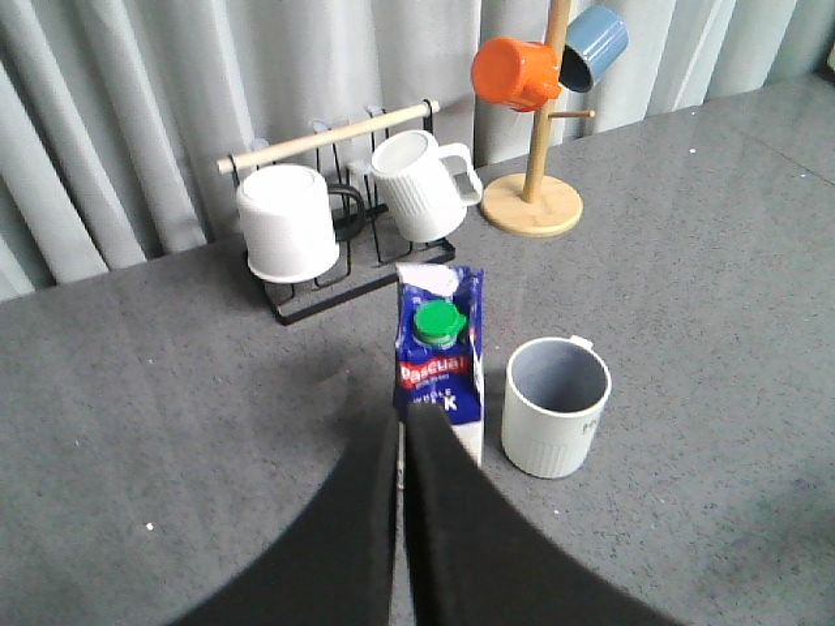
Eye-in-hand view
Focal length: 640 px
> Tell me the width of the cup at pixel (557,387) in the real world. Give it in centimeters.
Somewhere near 7.8 cm.
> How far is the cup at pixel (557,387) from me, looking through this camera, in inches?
Estimated at 22.6 in.
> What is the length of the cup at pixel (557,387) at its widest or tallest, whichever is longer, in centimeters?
Around 12.0 cm long.
